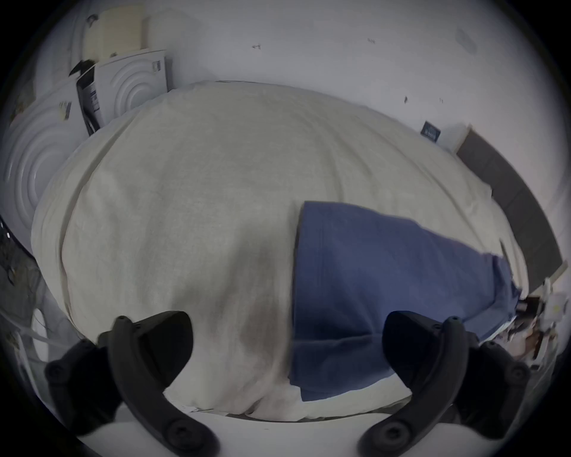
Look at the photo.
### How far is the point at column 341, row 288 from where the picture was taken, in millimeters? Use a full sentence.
The camera is separated from the point at column 341, row 288 by 141mm.

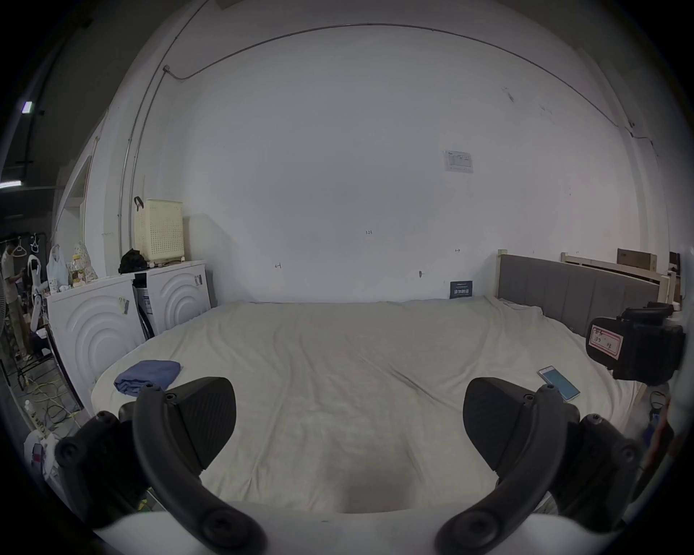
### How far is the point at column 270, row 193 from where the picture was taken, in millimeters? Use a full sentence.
The camera is separated from the point at column 270, row 193 by 1324mm.

